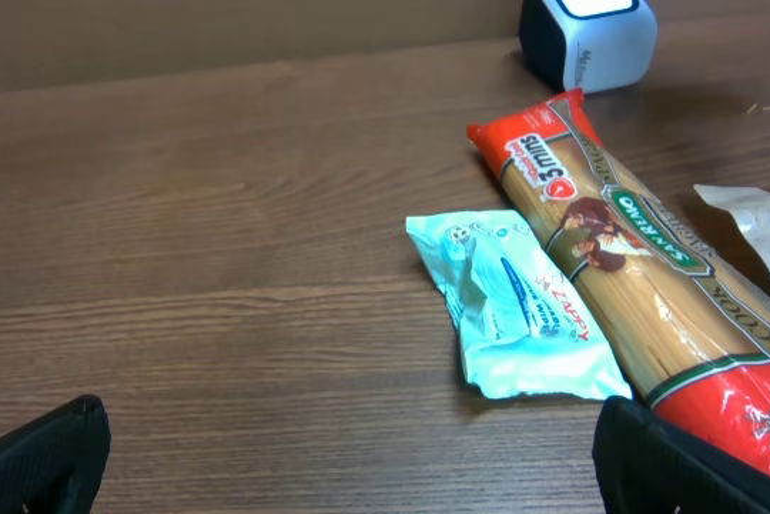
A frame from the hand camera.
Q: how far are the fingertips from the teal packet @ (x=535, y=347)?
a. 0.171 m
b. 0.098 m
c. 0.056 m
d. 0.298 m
a

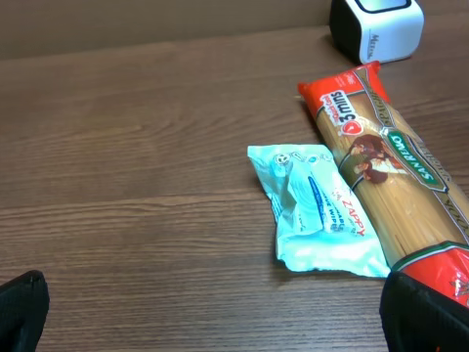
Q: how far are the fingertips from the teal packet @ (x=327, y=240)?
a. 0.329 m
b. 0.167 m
b

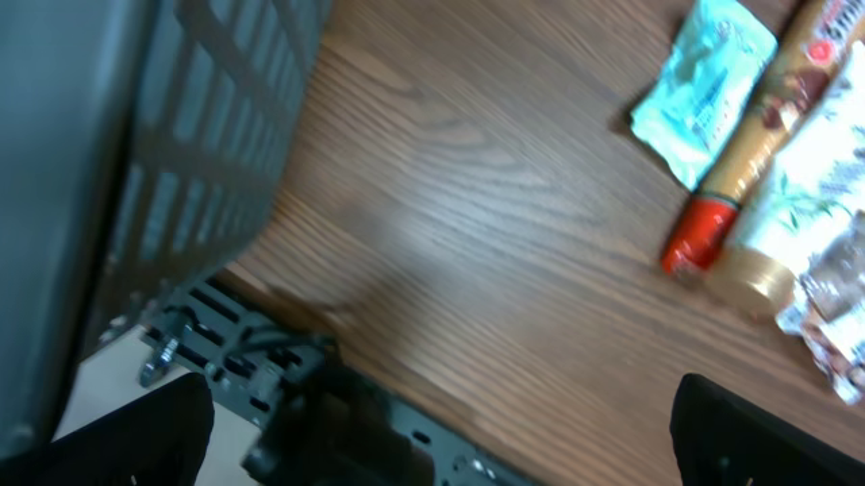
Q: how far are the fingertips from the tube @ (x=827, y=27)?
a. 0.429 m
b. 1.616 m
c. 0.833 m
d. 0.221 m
a

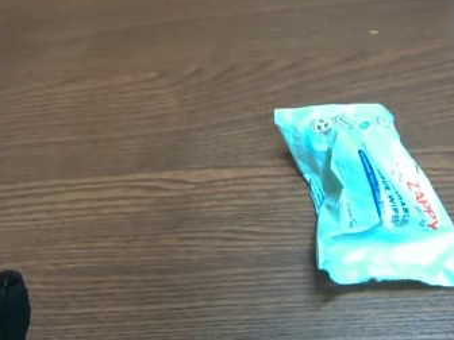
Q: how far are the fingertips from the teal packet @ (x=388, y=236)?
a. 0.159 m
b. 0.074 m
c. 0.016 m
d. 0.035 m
a

